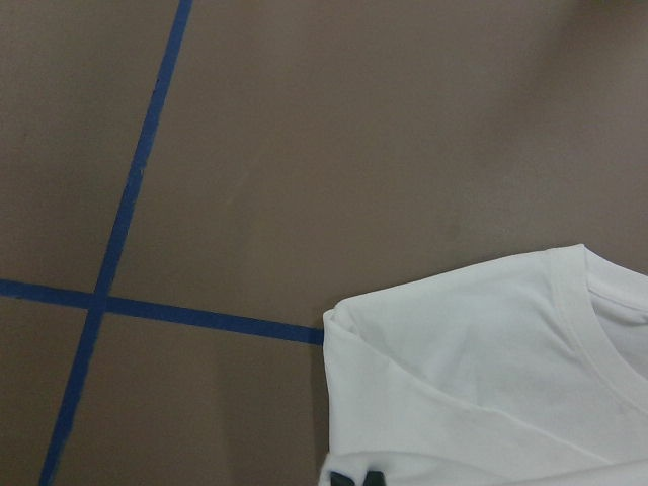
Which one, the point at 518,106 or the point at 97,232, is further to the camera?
the point at 518,106

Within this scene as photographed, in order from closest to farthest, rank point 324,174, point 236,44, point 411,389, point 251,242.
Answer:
1. point 411,389
2. point 251,242
3. point 324,174
4. point 236,44

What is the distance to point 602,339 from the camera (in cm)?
31.7

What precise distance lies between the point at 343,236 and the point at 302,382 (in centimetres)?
10.0

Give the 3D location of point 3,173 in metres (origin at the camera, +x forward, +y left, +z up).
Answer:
(0.311, 0.213, 0.048)

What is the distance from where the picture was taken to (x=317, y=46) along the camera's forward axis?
1.201 ft

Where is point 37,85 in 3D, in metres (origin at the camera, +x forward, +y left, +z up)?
(0.332, 0.203, 0.114)

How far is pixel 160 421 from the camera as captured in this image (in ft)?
0.906

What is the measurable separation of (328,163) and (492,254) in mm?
132

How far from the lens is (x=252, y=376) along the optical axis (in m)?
0.289

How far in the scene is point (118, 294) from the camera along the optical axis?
295 mm

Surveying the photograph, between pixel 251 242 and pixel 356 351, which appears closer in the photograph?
pixel 356 351

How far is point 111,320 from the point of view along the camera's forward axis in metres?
0.290

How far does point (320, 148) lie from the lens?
0.340 m

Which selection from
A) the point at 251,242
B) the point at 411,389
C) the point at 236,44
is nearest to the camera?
the point at 411,389

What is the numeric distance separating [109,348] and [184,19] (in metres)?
0.248

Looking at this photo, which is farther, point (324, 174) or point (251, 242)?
point (324, 174)

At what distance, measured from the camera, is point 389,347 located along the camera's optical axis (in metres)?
0.300

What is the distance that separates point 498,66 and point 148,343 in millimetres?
333

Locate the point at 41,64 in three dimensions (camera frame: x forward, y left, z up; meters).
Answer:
(0.338, 0.204, 0.131)

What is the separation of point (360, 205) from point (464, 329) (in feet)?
0.356

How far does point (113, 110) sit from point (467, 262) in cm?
27.0

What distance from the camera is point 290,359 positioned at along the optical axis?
294mm
